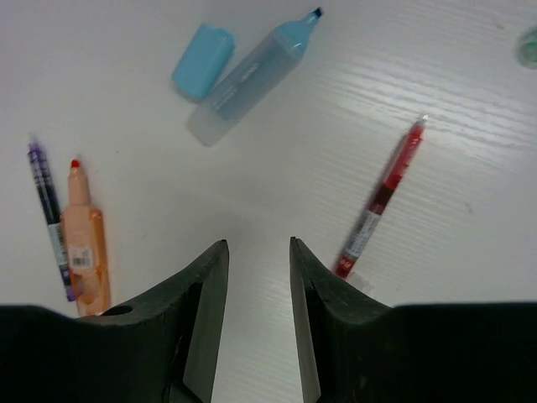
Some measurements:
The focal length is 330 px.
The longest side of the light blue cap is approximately four centimetres.
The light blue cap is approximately two centimetres in width.
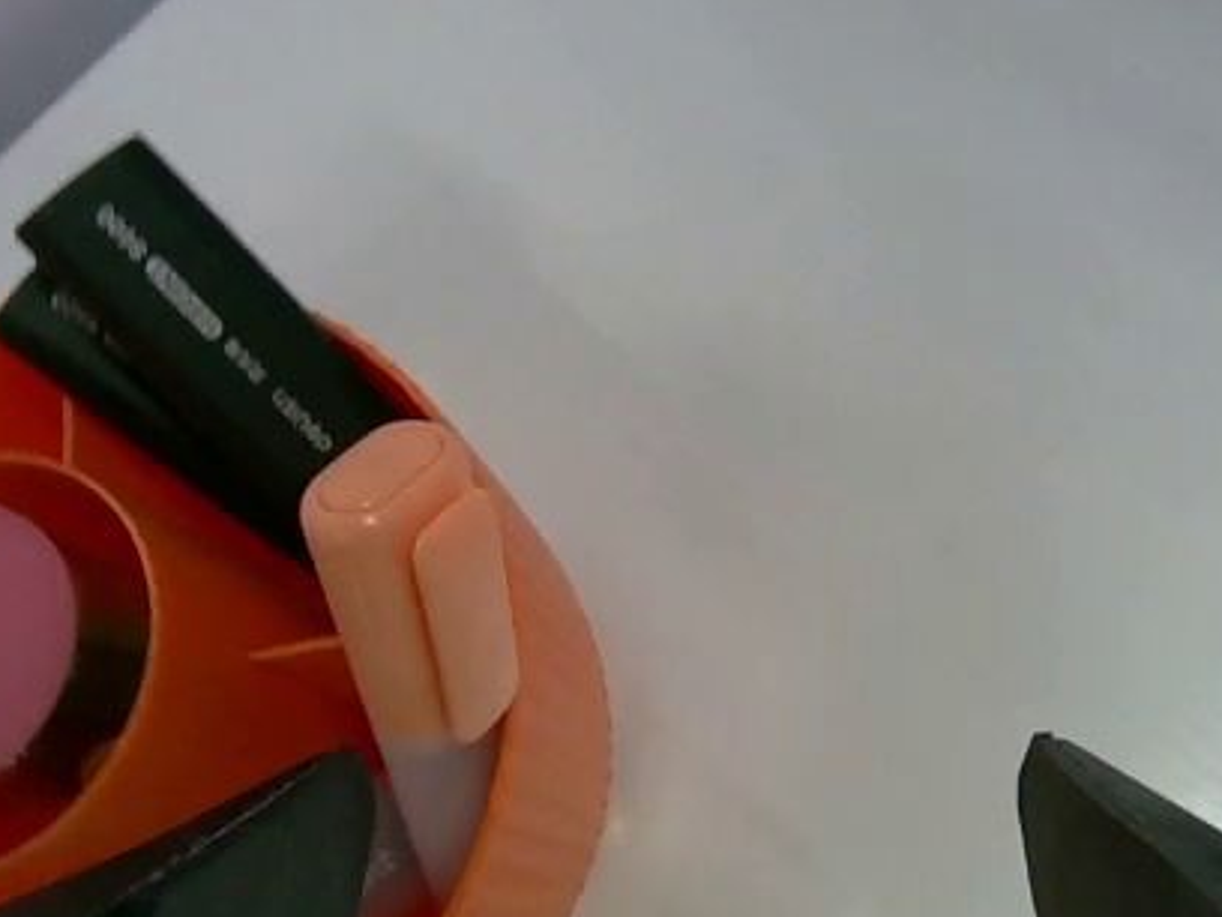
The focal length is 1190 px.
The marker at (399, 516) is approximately two centimetres in width.
